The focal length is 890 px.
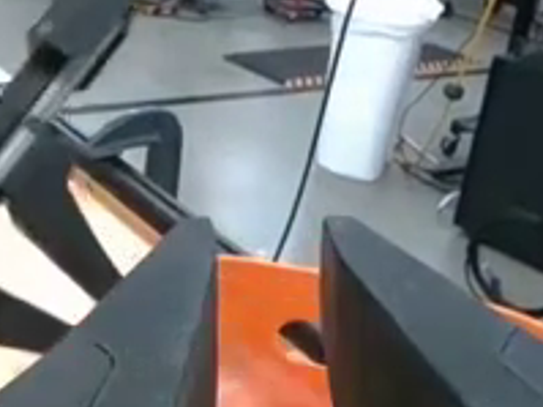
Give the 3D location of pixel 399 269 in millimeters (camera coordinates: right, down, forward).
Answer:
(12, 6, 91)

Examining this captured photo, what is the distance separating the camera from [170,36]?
3854 millimetres

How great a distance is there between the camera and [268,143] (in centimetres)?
291.9

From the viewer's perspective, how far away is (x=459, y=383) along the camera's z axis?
0.070m

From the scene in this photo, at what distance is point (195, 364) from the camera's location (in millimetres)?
78

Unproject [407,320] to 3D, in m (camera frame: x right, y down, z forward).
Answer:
(0.012, 0.010, 0.080)

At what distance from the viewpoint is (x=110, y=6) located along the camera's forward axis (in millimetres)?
270

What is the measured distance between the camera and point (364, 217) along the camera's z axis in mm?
2549

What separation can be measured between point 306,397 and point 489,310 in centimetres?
31.3

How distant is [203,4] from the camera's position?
429.6cm

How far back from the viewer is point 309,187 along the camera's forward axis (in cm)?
269.8

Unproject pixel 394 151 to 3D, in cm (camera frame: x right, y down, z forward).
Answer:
(40.4, -18.1, 302.3)

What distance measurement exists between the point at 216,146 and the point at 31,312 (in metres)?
2.558

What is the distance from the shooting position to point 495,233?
2.450 metres

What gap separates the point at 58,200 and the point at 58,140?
0.060 feet

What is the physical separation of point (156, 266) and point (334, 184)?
2.658 m
